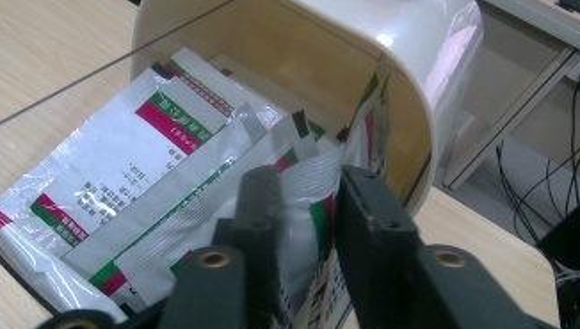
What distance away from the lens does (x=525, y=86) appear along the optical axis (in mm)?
1346

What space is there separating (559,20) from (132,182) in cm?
144.9

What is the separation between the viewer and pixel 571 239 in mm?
1218

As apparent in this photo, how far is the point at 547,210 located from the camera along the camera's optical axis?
175.1cm

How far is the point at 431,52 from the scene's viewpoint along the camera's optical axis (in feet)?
0.43

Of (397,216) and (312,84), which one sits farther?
(312,84)

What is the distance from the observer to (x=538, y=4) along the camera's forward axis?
48.09 inches

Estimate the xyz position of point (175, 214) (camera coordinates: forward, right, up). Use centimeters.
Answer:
(10.2, -3.1, -1.3)

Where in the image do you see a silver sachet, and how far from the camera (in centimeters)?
(314,198), 9.0 centimeters

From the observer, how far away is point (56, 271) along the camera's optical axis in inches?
3.39

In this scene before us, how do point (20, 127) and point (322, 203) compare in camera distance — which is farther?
point (20, 127)

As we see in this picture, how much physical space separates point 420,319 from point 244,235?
34 millimetres

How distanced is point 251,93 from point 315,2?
0.07m

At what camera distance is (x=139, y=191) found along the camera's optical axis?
0.440ft

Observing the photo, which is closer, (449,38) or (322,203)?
(322,203)

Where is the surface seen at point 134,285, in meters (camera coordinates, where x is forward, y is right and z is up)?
(0.092, -0.038, -0.030)

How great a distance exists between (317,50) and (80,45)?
0.32 metres

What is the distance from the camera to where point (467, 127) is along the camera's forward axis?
1822 millimetres
